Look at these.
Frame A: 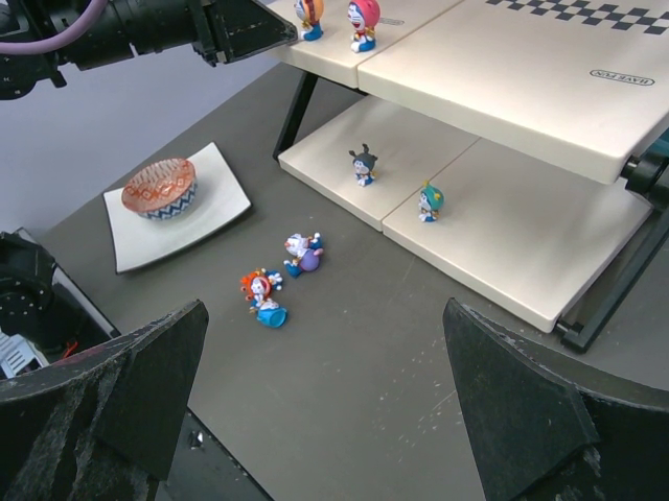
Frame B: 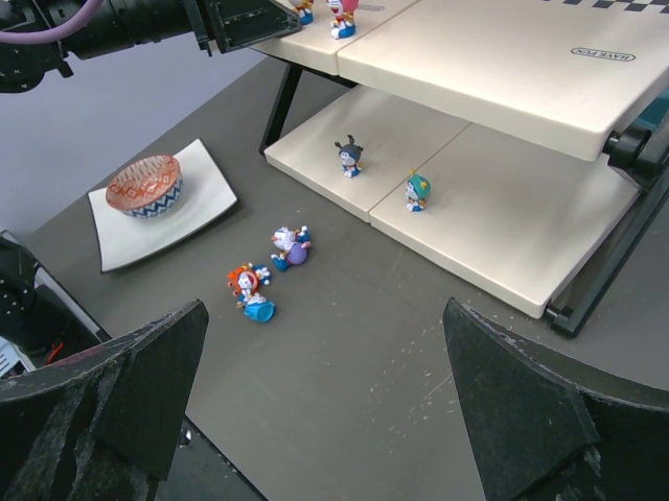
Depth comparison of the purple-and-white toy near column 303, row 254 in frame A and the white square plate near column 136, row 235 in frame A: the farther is the white square plate.
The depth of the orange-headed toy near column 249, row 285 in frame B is 19 inches.
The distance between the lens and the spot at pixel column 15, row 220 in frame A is 28 inches.
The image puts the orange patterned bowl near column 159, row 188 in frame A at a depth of 26 inches.
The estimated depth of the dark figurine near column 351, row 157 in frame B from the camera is 21 inches.
